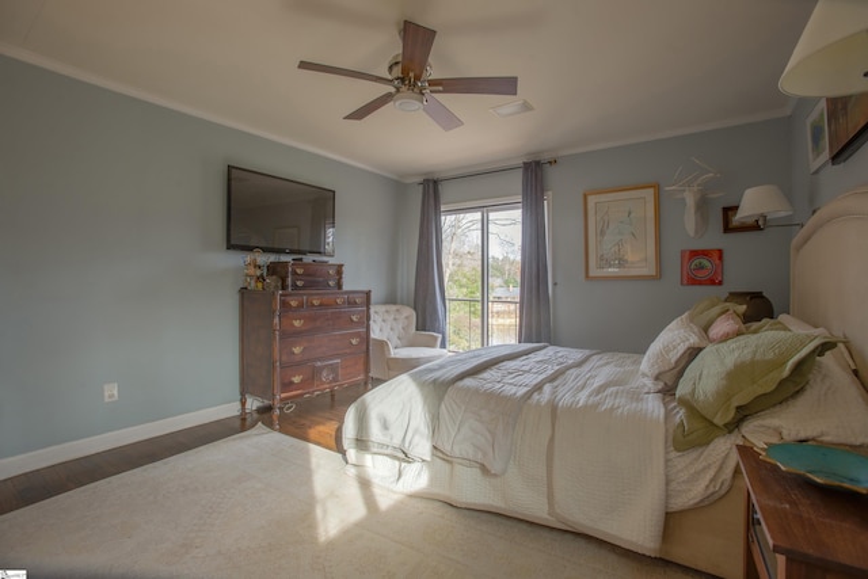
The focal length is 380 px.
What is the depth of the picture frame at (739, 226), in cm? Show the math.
Endpoints: (722, 228), (762, 228)
Real size: about 34.9 cm
Apparent size = 762 - 722 = 40 px
Distance = focal length * real size / apparent size = 380 * 34.9 / 40 = 331.6 cm
